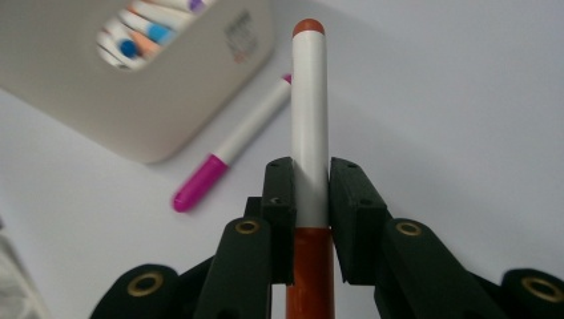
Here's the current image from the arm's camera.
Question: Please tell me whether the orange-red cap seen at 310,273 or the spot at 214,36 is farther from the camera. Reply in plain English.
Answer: The spot at 214,36 lies farther out.

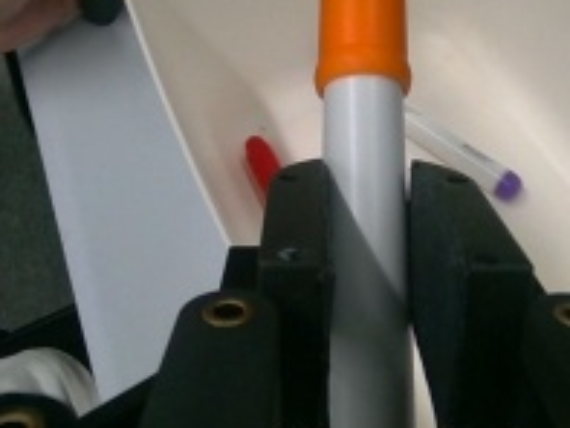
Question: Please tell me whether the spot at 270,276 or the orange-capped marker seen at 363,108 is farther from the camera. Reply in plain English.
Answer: The orange-capped marker seen at 363,108 lies farther out.

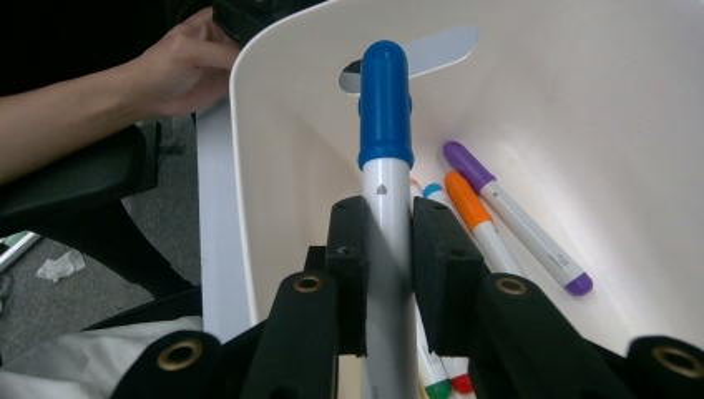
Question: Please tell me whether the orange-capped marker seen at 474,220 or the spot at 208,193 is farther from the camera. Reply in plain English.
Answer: The spot at 208,193 lies farther out.

